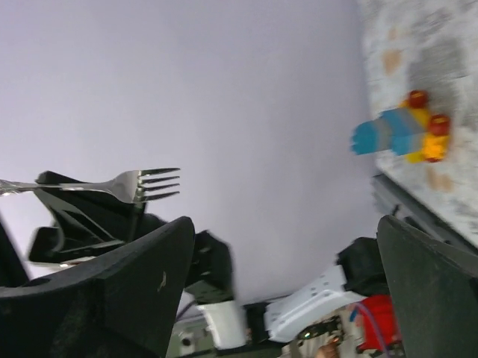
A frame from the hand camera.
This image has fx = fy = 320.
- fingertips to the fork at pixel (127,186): 8.5 inches.
